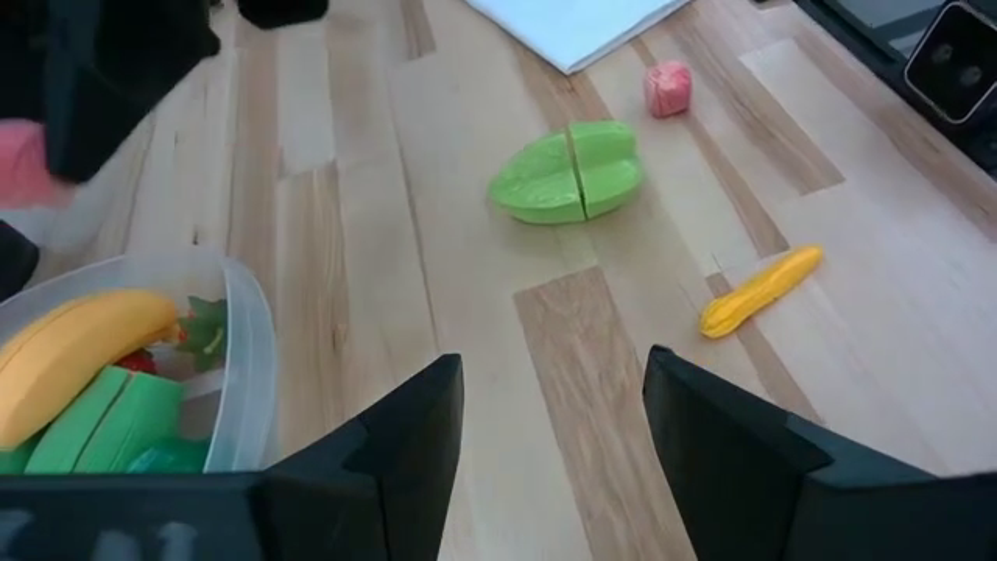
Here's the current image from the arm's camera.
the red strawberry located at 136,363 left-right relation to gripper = left
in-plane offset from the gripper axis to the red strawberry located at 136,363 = left: 18.9 centimeters, down: 6.3 centimeters
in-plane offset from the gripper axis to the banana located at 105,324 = left: 19.1 centimeters, down: 3.9 centimeters
